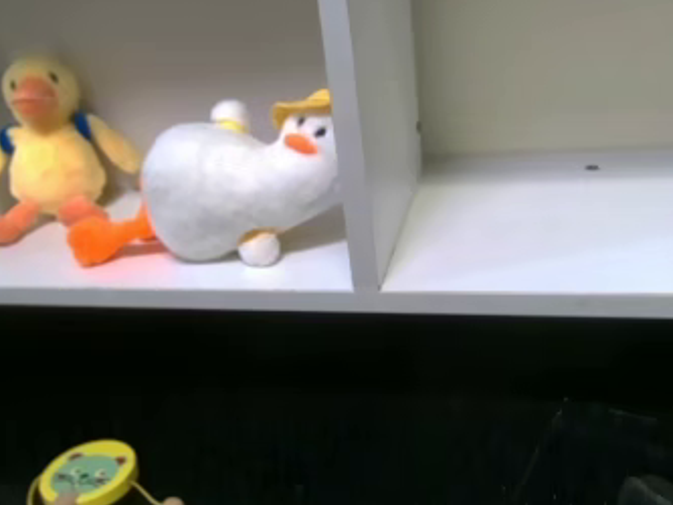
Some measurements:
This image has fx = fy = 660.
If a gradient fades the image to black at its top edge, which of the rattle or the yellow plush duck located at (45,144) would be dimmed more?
the yellow plush duck
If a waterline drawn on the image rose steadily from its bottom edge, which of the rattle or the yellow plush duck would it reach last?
the yellow plush duck
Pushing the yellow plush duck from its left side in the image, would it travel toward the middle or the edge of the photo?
the middle
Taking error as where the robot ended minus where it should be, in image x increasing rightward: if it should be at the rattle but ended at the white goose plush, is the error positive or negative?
positive
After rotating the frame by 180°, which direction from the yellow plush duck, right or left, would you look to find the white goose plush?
left
